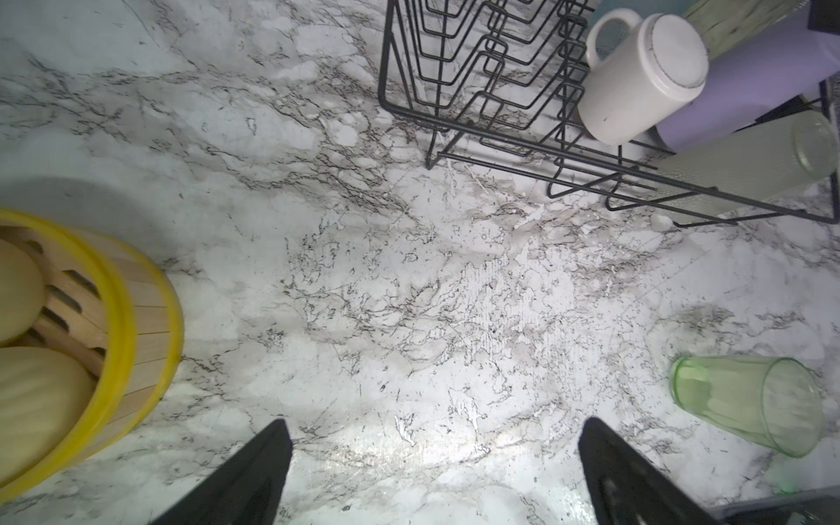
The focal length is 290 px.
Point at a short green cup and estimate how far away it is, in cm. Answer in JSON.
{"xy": [750, 404], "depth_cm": 26.6}
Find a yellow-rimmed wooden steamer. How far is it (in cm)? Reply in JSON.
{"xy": [114, 327], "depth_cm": 18.0}
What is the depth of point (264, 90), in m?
0.276
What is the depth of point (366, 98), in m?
0.299
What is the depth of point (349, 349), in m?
0.267
